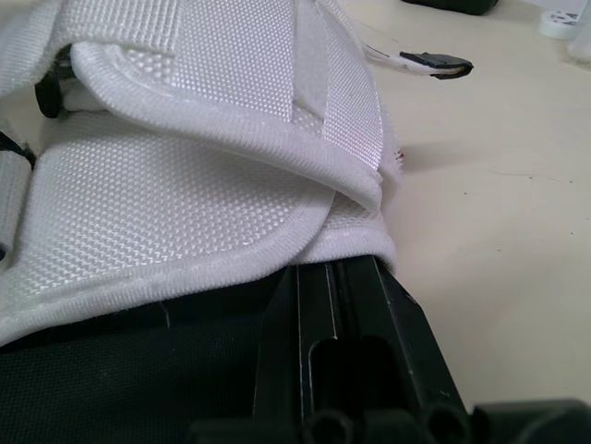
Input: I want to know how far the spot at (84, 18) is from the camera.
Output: 6.5 centimetres
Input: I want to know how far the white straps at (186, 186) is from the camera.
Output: 7.5 centimetres
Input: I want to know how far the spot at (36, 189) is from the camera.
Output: 8.4 centimetres
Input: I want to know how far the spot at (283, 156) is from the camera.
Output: 6.6 centimetres
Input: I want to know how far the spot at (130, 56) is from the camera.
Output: 6.5 centimetres
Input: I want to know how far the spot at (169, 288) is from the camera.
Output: 6.8 centimetres
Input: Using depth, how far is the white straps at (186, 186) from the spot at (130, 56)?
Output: 2.6 centimetres
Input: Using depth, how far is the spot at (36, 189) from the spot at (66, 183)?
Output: 1.0 centimetres
